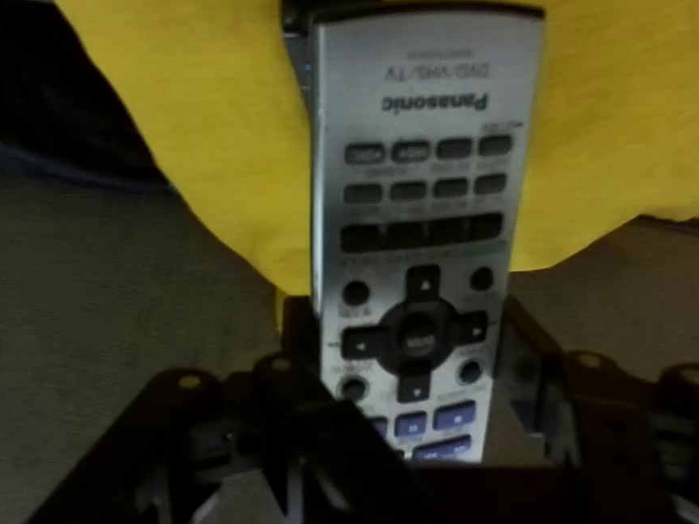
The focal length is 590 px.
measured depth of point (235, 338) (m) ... 0.508
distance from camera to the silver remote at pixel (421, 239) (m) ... 0.143
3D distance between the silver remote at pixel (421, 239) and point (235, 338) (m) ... 0.390
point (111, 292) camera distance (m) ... 0.503
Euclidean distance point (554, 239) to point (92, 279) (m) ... 0.377
